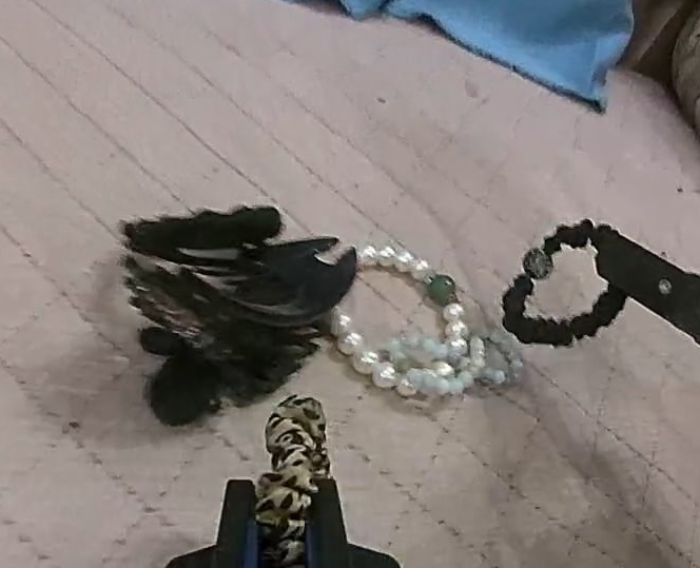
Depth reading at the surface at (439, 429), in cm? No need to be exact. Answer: 24cm
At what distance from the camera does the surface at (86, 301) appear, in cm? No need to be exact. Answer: 20cm
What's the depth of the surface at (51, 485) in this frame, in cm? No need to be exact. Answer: 16cm
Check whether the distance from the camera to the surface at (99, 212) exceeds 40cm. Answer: no
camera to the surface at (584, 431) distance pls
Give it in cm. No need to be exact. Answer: 27cm
